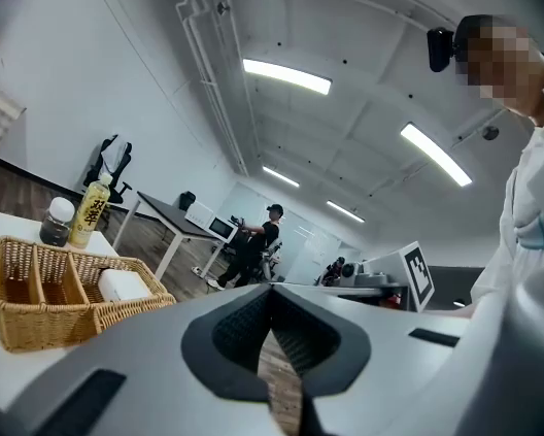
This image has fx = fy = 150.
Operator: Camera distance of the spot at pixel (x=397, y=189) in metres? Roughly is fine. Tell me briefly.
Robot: 3.2 meters from the camera.
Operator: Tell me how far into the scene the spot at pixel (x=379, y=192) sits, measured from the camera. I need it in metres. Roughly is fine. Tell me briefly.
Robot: 3.7 meters from the camera.
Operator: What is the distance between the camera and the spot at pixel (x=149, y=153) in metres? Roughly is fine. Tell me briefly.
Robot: Maybe 2.2 meters.
